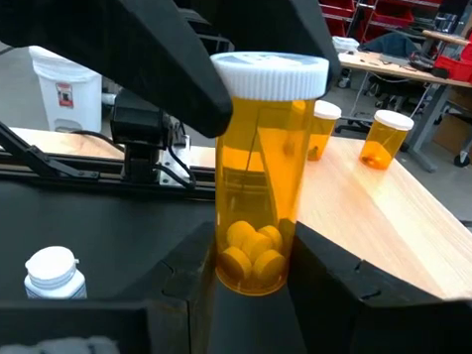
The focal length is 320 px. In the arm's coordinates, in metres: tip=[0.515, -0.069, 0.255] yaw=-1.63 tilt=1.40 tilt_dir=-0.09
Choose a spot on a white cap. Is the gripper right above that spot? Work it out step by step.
White cap: at (271, 78)
Spot straight below the gripper: (247, 231)
Gap right in the image ≈ -0.008 m, after correcting for the viewing angle (in raw pixels, the point is right of the landing spot)
Gap up in the image ≈ -0.019 m, after correcting for the viewing angle (in raw pixels, the point is above the landing spot)
Image right, in the arm's axes = (cos(yaw), sin(yaw)) = (cos(-1.63), sin(-1.63)) = (-0.059, -0.998)
Image up, in the arm's axes = (-sin(yaw), cos(yaw)) = (0.998, -0.059)
Move = gap right * image right + gap up * image up = -0.008 * (-0.059, -0.998) + (-0.019) * (0.998, -0.059) = (-0.018, 0.009) m
New position = tip + move = (0.515, -0.069) + (-0.018, 0.009) = (0.497, -0.060) m
Distance to move = sqrt((-0.018)^2 + 0.009^2) = 0.02012 m
Lined up (within 0.02 m)? 0.02012 >= 0.02, so no
